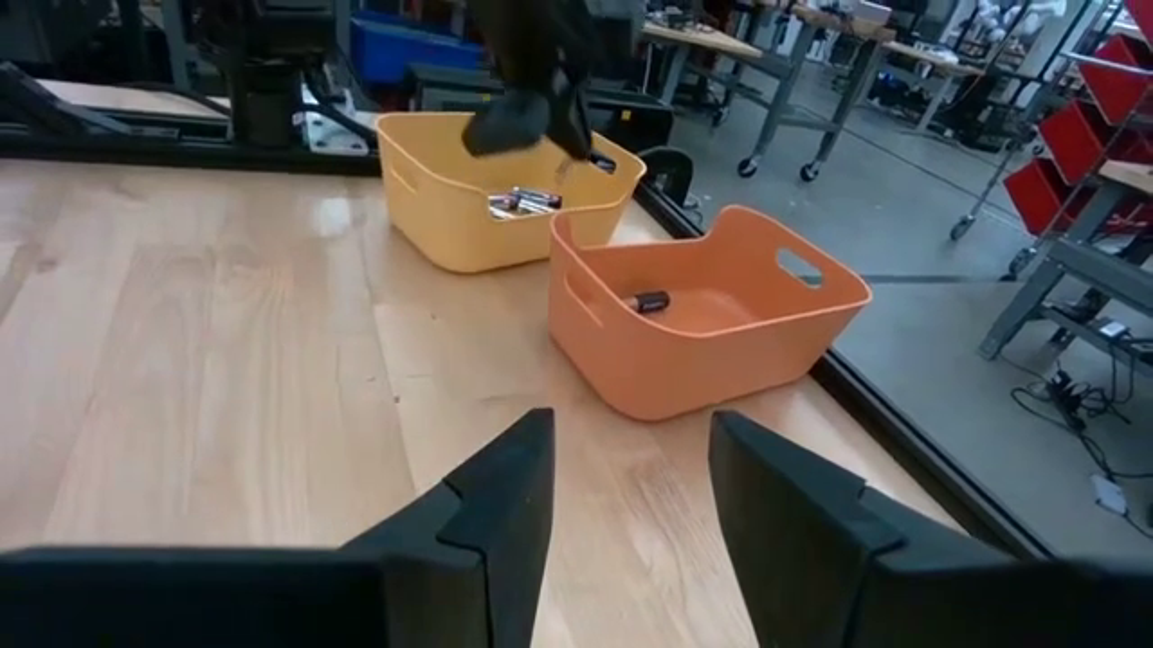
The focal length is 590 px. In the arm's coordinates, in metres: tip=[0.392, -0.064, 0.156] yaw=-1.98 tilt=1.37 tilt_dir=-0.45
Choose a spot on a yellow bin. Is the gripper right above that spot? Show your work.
Yellow bin: at (442, 182)
Where the gripper would land: below the picture
Gap right in the picture ≈ -0.093 m
Gap up in the picture ≈ 0.306 m
Picture right, in the arm's axes = (cos(yaw), sin(yaw)) = (cos(-1.98), sin(-1.98)) = (-0.398, -0.917)
Picture up, in the arm's axes = (-sin(yaw), cos(yaw)) = (0.917, -0.398)
Move = gap right * picture right + gap up * picture up = -0.093 * (-0.398, -0.917) + 0.306 * (0.917, -0.398) = (0.318, -0.037) m
New position = tip + move = (0.392, -0.064) + (0.318, -0.037) = (0.710, -0.101) m
Distance to move = sqrt(0.318^2 + (-0.037)^2) = 0.320 m
Lined up (within 0.02 m)? 0.320 >= 0.02, so no
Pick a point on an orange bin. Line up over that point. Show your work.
Orange bin: at (726, 270)
Where the gripper would land: below the picture
Gap right in the picture ≈ 0.132 m
Gap up in the picture ≈ 0.348 m
Picture right, in the arm's axes = (cos(yaw), sin(yaw)) = (cos(-1.98), sin(-1.98)) = (-0.398, -0.917)
Picture up, in the arm's axes = (-sin(yaw), cos(yaw)) = (0.917, -0.398)
Move = gap right * picture right + gap up * picture up = 0.132 * (-0.398, -0.917) + 0.348 * (0.917, -0.398) = (0.267, -0.260) m
New position = tip + move = (0.392, -0.064) + (0.267, -0.260) = (0.659, -0.324) m
Distance to move = sqrt(0.267^2 + (-0.260)^2) = 0.373 m
Lined up already (within 0.02 m)? 0.373 >= 0.02, so no
